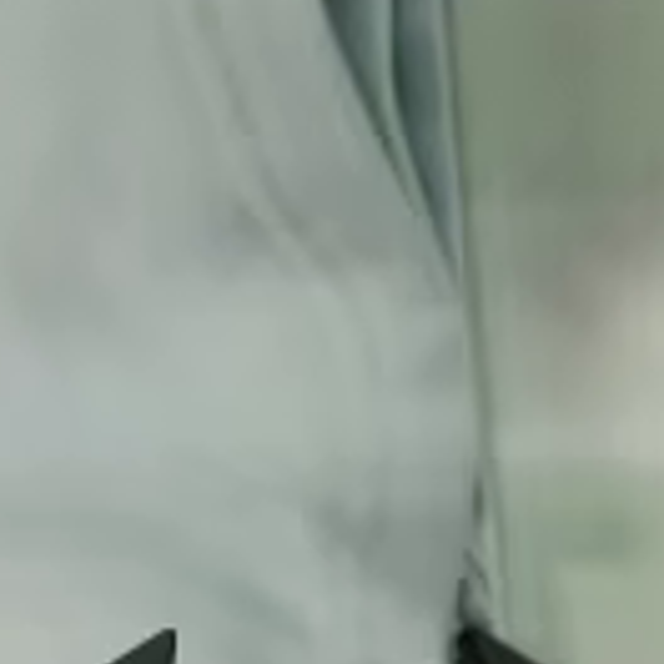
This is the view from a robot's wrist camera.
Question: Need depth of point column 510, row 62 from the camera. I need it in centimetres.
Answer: 16.2 cm.

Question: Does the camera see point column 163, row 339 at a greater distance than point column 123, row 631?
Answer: No.

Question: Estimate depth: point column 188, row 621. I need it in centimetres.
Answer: 25.1 cm.

